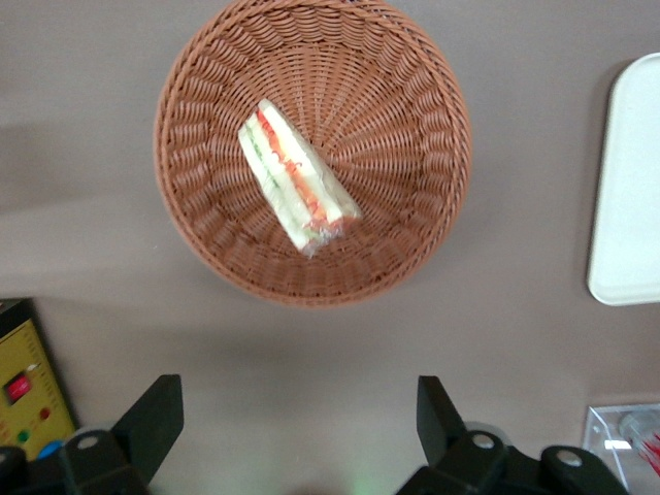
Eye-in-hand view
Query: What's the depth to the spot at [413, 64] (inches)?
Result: Approx. 13.9 inches
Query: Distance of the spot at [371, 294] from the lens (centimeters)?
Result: Approx. 41.8 centimeters
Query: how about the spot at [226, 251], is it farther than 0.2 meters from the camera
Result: Yes
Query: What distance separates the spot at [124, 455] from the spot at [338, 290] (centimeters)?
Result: Approx. 32.7 centimeters
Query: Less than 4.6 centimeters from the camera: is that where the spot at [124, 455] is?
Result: No
